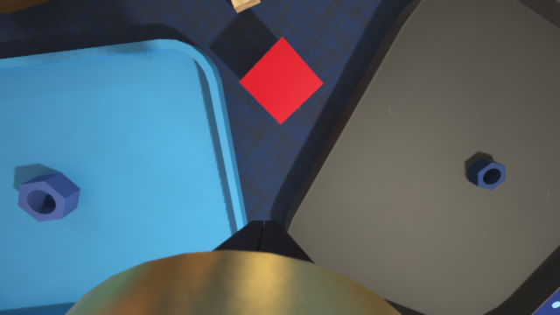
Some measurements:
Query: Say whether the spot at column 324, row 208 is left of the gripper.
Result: No
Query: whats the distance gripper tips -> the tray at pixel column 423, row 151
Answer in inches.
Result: It measures 7.9 in.
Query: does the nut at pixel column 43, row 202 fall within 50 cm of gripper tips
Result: Yes
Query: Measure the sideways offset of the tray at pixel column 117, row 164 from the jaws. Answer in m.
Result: 0.149 m left, roughly.
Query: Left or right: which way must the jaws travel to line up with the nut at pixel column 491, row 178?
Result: I'd say right.
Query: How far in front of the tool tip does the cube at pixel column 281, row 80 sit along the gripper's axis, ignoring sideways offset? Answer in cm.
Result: The cube at pixel column 281, row 80: 9.5 cm.
